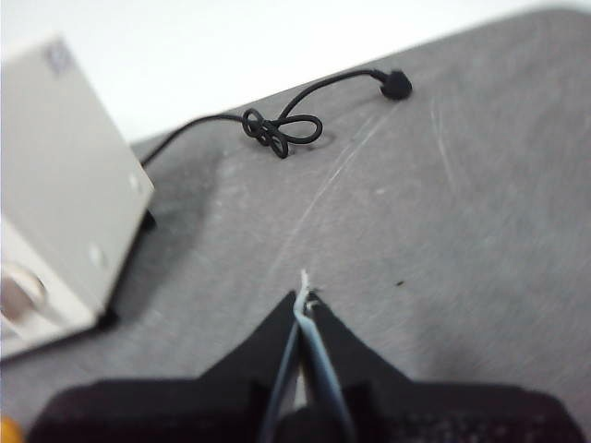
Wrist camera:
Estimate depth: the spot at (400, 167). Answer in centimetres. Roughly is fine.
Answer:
Roughly 40 centimetres
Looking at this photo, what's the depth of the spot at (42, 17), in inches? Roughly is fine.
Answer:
Roughly 26 inches
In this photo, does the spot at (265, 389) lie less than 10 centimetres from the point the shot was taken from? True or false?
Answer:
True
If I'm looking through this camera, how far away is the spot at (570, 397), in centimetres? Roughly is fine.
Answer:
Roughly 19 centimetres
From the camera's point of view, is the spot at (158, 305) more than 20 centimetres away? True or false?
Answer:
True
